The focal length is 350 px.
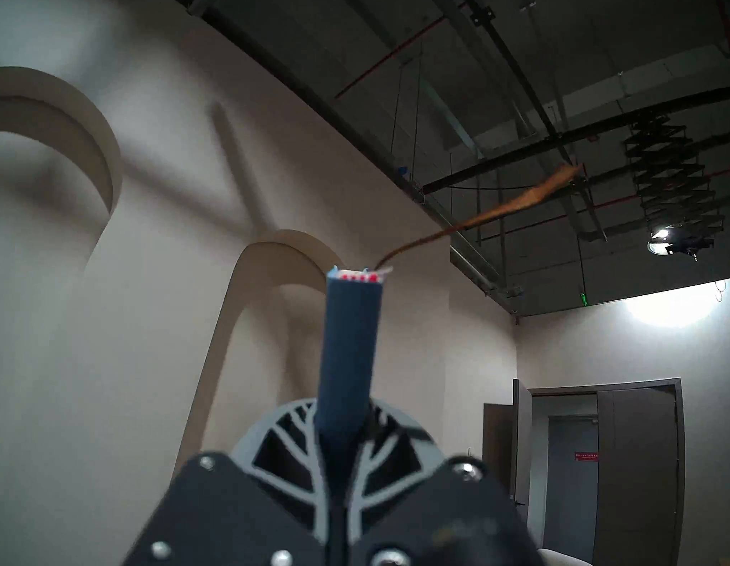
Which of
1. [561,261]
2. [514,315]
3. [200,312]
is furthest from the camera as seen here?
[561,261]

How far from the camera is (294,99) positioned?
6.332ft

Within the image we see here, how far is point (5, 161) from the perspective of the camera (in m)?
0.970

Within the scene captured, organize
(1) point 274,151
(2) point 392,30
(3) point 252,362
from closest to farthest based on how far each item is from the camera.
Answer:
(3) point 252,362 → (1) point 274,151 → (2) point 392,30

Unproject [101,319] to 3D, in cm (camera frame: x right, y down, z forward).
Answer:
(-84.8, 11.3, 100.1)

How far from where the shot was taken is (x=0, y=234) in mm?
930

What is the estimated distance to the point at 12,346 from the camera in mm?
894

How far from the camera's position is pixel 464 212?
429.1cm

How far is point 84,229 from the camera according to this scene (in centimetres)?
116.0

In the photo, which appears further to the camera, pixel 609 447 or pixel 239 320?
pixel 609 447

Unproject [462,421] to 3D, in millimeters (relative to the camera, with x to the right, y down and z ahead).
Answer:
(824, 1149, 2845)

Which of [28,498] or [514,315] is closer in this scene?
[28,498]

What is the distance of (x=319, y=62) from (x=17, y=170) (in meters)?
2.593

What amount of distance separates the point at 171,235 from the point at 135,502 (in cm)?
93.9

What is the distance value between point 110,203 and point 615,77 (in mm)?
3876

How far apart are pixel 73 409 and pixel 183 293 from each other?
531 millimetres

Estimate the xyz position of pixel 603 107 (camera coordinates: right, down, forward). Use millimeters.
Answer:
(2390, -1748, 3220)

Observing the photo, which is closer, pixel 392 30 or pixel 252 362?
pixel 252 362

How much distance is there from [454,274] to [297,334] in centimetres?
195.9

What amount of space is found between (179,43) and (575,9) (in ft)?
9.144

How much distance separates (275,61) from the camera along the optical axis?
1793 mm

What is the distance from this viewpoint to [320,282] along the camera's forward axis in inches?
79.79

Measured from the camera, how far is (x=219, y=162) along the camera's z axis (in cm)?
147.9
